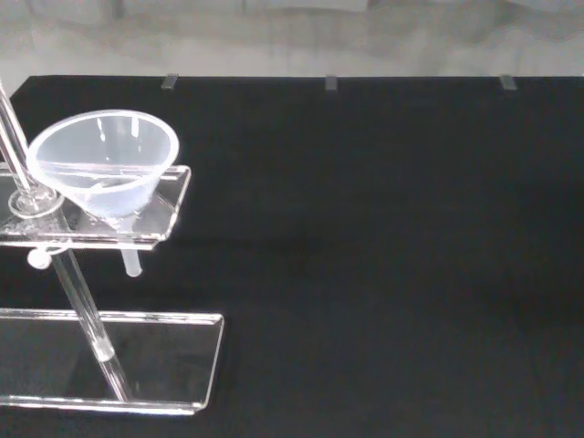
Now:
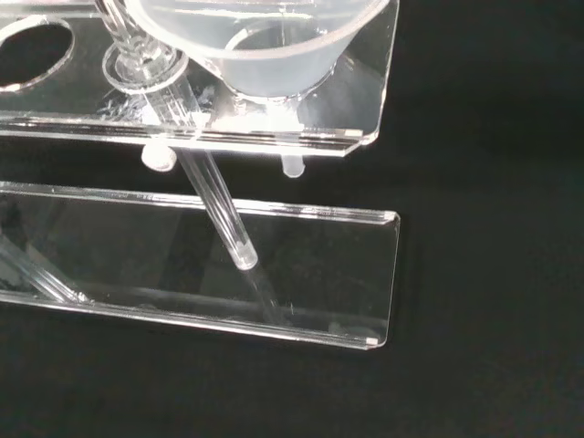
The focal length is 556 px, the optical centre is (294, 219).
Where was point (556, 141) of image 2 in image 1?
[332, 266]
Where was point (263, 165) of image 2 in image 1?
[125, 287]
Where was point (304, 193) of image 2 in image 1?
[158, 307]
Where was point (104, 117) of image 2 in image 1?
[7, 229]
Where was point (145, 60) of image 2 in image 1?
[36, 200]
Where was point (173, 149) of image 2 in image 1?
[50, 254]
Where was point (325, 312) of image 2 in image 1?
[163, 388]
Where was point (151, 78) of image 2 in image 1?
[39, 209]
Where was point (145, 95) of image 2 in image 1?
[34, 218]
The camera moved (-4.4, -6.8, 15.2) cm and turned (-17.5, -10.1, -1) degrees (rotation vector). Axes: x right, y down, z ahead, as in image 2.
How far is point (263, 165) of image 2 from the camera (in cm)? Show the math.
In image 1: (125, 287)
Lens distortion: small
Corrected for the turn = (125, 287) rotated by (17.5, 10.1, 1) degrees = (228, 114)
Disparity in y = 114 - 165 = -51 px
Pixels from centre = 114 - 219 = -105 px
Depth = (focal length · move down - pixels from centre · move ahead) / disparity = (556 · (-6.8) - (-105) · 15.2) / (-51) = (-3780.8 - (-1596)) / (-51) = -2184.8 / (-51) = 42.8 cm
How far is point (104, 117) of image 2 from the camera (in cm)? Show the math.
In image 1: (7, 229)
Lens distortion: small
Corrected for the turn = (7, 229) rotated by (17.5, 10.1, 1) degrees = (115, 56)
Disparity in y = 56 - 117 = -61 px
Pixels from centre = 56 - 219 = -163 px
Depth = (focal length · move down - pixels from centre · move ahead) / disparity = (556 · (-6.8) - (-163) · 15.2) / (-61) = (-3780.8 - (-2477.6)) / (-61) = -1303.2 / (-61) = 21.4 cm
